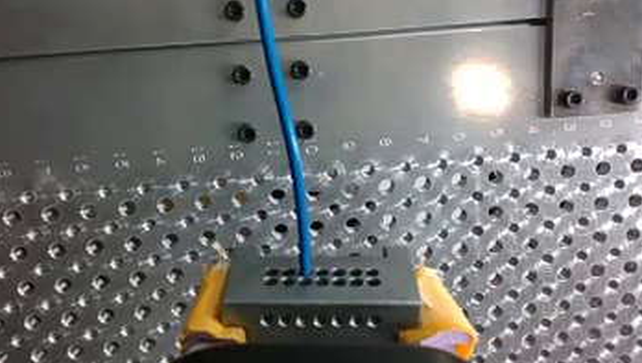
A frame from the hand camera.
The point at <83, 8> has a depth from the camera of 276 millimetres.
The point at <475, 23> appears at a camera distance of 292 millimetres.
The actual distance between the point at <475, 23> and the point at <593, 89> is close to 72 millimetres.
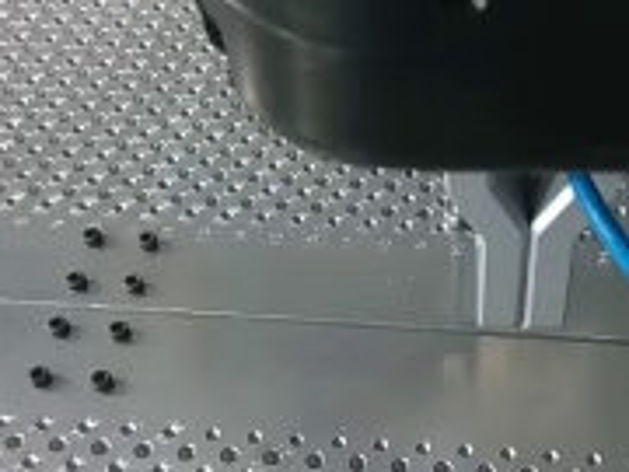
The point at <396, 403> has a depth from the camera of 511 millimetres.
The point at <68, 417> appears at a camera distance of 522 millimetres.
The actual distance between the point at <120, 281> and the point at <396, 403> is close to 165 millimetres.
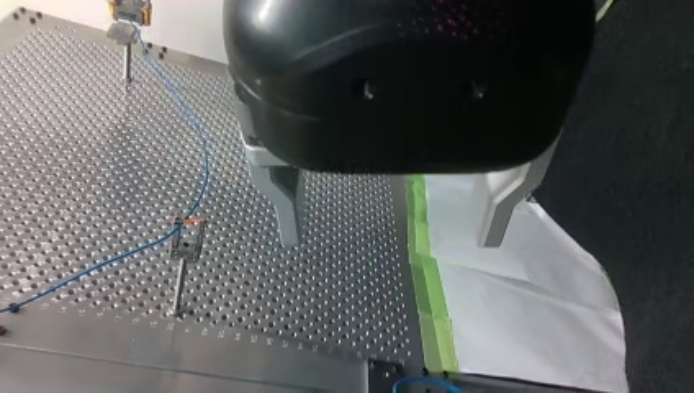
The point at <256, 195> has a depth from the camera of 813 millimetres.
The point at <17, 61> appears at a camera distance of 867 millimetres.
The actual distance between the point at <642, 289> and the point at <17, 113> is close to 1058 millimetres.
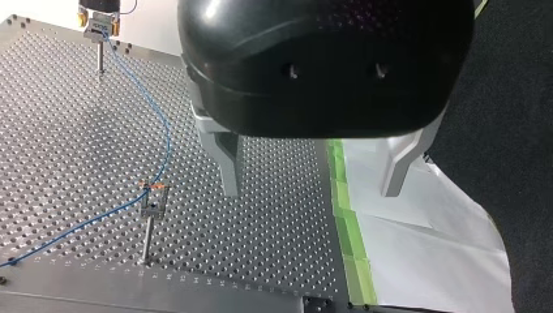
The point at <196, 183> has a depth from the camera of 746 millimetres.
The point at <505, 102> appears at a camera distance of 890 millimetres.
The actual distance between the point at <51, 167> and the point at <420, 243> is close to 705 millimetres.
